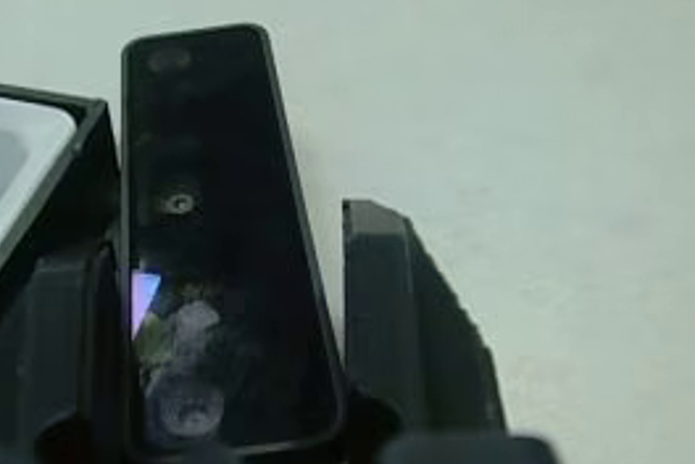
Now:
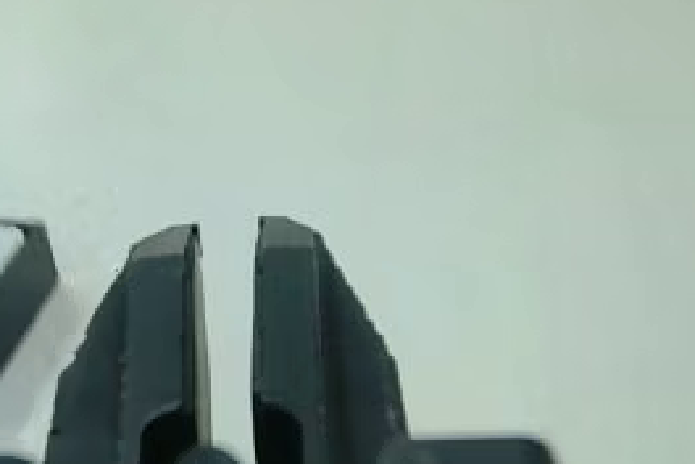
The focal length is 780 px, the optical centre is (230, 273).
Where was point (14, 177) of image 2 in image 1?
[46, 3]
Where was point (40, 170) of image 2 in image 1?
out of view
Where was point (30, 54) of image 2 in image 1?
out of view
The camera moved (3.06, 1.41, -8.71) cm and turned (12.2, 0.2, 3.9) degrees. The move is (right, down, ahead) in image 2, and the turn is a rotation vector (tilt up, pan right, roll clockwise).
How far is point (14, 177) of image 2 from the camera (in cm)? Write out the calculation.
Same point in image 1: (46, 3)
Lens distortion: small
With the camera's turn undone = (46, 3) rotated by (-12.2, -0.2, -3.9) degrees = (40, 191)
Parallax in x = 40 - 14 = 26 px
Pixels from centre = 40 - 230 = -190 px
Depth = (focal length * move right - pixels from centre * move ahead) / parallax = (780 * 3.06 - (-190) * (-8.71)) / 26 = (2386.8 - 1654.9) / 26 = 731.9 / 26 = 28.1 cm
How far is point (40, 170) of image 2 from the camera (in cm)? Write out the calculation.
Same point in image 1: out of view, so can't triangulate
Estimated depth ~ 28.6 cm
